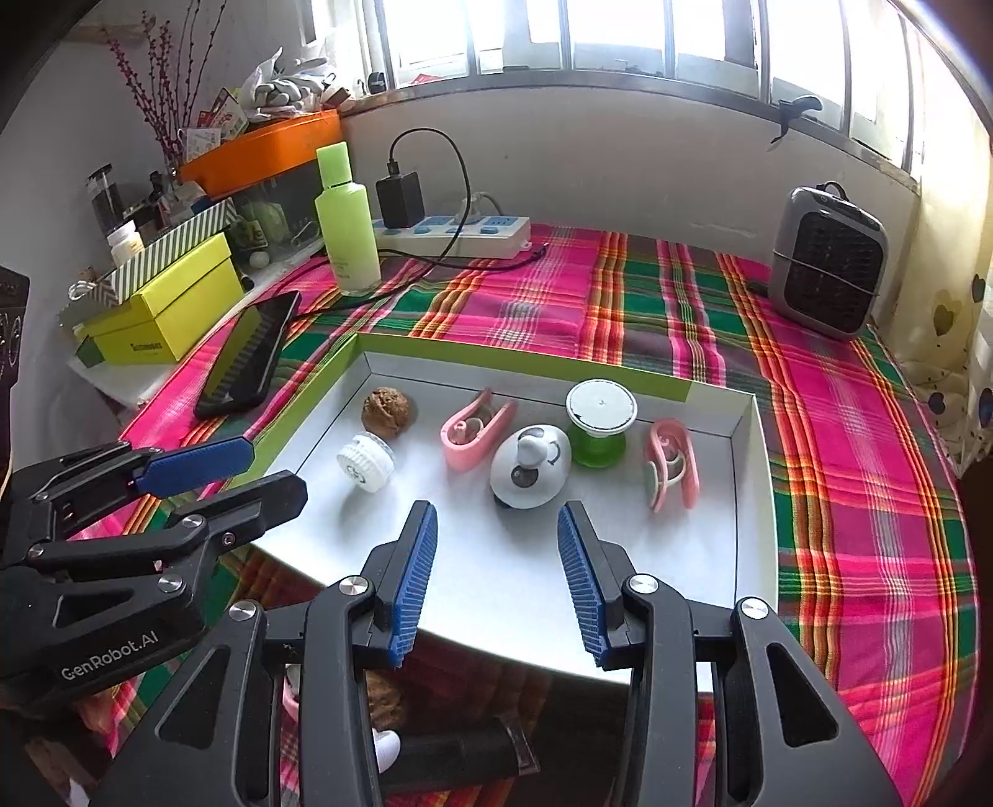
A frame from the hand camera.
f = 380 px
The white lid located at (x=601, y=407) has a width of 3 cm.
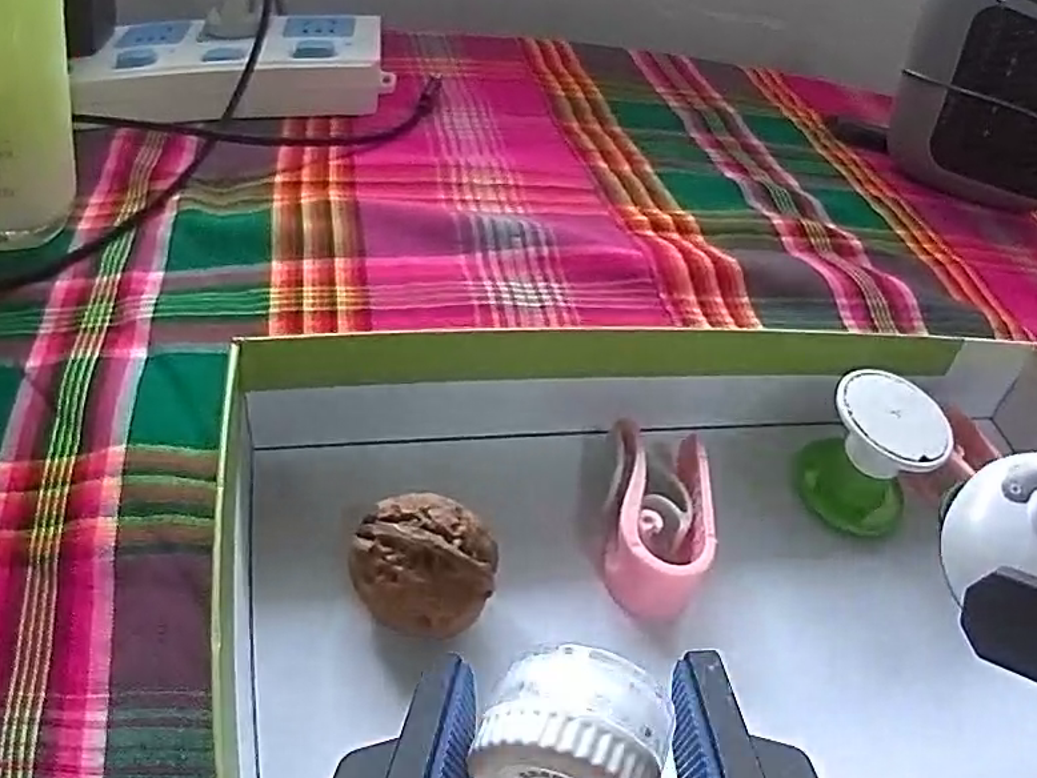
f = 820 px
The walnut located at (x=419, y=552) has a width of 3 cm.
